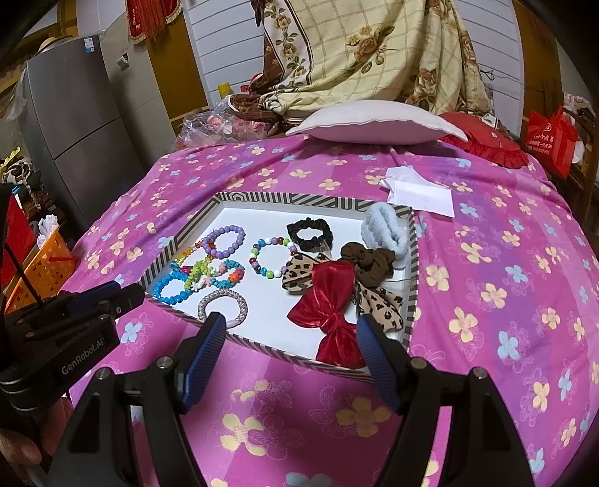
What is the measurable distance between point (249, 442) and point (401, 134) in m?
0.614

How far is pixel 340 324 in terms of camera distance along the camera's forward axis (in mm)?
201

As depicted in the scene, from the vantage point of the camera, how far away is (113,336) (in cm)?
9.3

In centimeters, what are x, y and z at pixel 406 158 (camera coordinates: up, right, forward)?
(22.3, 26.7, 43.7)

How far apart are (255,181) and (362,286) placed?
358mm

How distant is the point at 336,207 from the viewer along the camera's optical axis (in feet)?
1.080

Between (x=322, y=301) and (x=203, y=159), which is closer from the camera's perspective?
(x=322, y=301)

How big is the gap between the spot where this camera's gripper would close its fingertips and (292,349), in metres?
0.102

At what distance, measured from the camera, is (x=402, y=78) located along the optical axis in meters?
0.591

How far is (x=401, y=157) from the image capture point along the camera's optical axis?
1.420 ft

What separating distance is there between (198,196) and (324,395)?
1.415ft

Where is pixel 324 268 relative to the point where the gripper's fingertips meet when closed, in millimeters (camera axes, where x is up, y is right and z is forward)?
(24, 34, 97)

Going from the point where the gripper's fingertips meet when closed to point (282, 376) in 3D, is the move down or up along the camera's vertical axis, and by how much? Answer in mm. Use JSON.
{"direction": "down", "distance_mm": 78}

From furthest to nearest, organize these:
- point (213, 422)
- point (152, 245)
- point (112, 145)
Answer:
1. point (112, 145)
2. point (152, 245)
3. point (213, 422)

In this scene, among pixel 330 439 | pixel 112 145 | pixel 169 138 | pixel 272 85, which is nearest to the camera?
pixel 330 439

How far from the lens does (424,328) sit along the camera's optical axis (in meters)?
0.195

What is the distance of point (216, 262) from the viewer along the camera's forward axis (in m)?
0.321

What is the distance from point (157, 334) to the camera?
0.821 feet

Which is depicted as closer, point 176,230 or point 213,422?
point 213,422

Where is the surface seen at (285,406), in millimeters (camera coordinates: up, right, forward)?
(-136, -3, 176)

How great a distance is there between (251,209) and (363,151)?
0.338m

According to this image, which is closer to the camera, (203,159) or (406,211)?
(406,211)

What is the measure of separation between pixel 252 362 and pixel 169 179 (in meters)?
0.635

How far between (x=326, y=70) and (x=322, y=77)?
0.119ft

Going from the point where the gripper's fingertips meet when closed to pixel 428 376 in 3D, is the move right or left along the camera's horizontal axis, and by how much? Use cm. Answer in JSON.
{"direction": "right", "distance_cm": 4.8}

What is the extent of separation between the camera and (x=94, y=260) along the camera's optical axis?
1.262 feet

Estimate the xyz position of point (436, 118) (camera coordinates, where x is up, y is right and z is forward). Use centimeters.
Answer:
(32.4, 34.7, 38.2)
